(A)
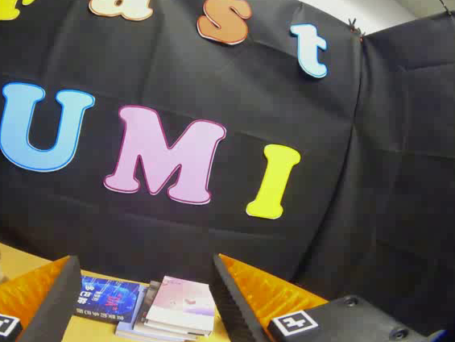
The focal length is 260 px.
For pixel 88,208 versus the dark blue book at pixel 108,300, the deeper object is pixel 88,208.
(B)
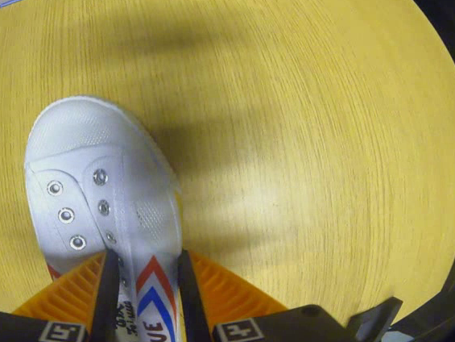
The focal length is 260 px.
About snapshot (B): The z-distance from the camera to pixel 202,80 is 177 mm.
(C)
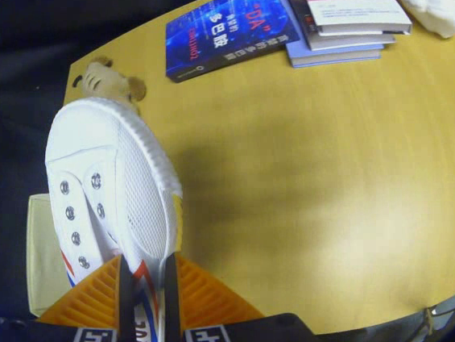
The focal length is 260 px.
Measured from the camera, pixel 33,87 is 850 mm away.
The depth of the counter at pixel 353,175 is 363 mm.
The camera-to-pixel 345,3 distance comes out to 301 mm.
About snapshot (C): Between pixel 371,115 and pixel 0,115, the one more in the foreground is pixel 371,115.
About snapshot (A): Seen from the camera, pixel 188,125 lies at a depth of 880 mm.
